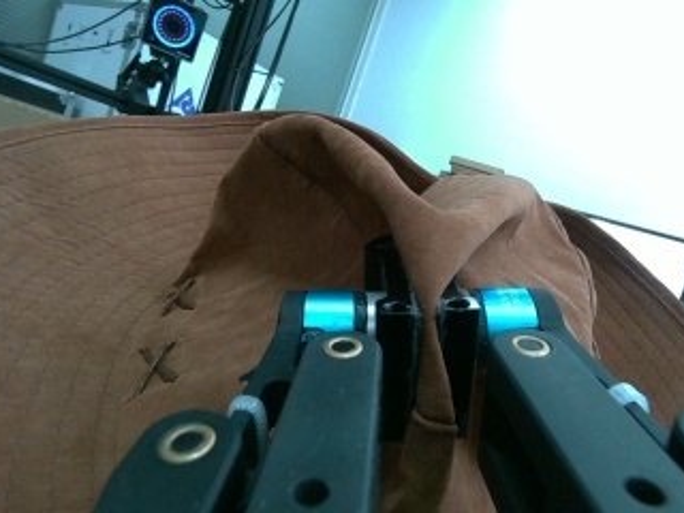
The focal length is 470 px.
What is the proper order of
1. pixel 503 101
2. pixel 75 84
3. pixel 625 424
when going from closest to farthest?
1. pixel 625 424
2. pixel 75 84
3. pixel 503 101

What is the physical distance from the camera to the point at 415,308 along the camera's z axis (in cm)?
8.5

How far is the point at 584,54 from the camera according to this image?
2.826m

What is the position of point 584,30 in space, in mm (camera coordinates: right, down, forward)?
(1514, -1408, 2821)

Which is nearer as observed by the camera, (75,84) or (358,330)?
(358,330)

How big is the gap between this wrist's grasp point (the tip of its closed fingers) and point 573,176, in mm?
3169

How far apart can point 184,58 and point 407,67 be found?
8.786 feet

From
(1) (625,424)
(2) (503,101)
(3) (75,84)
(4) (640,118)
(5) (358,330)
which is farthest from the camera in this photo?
(2) (503,101)

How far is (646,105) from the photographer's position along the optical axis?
2.660 m

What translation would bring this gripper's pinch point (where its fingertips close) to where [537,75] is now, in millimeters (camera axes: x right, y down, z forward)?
(1269, -1190, 2869)

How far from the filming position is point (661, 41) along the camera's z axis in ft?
8.566

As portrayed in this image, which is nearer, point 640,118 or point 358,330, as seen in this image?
point 358,330

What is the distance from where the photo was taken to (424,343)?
0.083 m

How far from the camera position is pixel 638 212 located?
105.70 inches

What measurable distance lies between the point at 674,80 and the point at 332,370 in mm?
3329

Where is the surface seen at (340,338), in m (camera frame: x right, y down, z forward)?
(0.000, 0.013, 0.075)

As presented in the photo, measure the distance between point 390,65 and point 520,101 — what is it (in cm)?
104.7

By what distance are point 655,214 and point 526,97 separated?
1.085 m

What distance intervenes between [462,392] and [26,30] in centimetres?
255.2

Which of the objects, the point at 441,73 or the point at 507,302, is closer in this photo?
the point at 507,302

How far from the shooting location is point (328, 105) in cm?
353.8

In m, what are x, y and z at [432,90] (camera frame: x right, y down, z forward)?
(0.667, -1.213, 3.370)

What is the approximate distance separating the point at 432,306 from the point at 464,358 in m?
0.011

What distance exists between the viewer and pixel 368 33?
362.1 cm

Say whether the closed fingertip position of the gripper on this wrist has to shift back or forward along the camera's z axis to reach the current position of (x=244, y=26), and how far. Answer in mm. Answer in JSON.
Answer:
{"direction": "forward", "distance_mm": 1127}

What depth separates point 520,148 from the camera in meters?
3.057

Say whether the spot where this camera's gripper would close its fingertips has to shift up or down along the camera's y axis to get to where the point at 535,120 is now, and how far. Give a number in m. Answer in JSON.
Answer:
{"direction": "up", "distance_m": 0.899}
